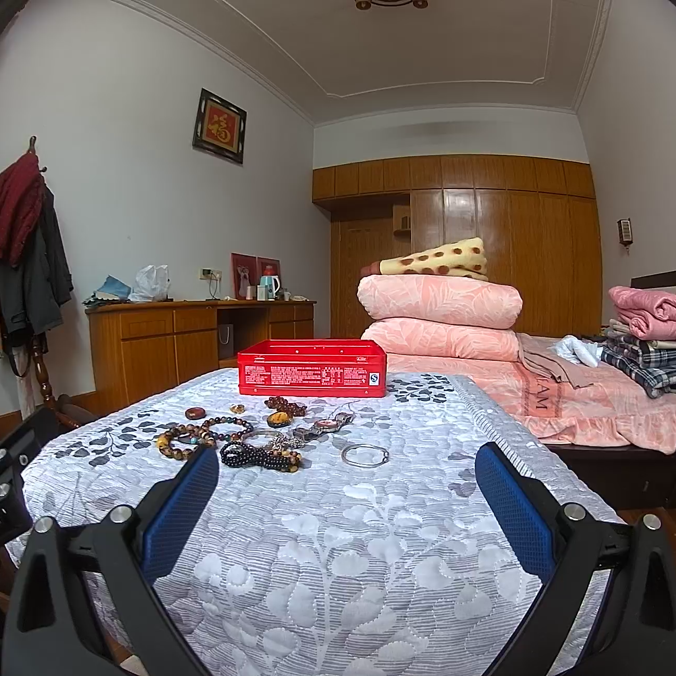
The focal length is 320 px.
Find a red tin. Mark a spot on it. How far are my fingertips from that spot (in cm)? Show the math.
Where the fingertips would meet: at (349, 442), depth ≈ 12.9 cm
Red tin: at (312, 368), depth ≈ 50.1 cm
Forward = object depth − fingertip depth = 50.1 − 12.9 = 37.2 cm
Right of the fingertips ≈ -5.5 cm
Down from the fingertips ≈ -1.4 cm
Total distance = √(forward² + right² + down²) = √(37.2² + (-5.5)² + (-1.4)²) = 37.6 cm
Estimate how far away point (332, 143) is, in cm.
377.3
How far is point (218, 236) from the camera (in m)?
2.562
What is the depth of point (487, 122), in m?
2.945
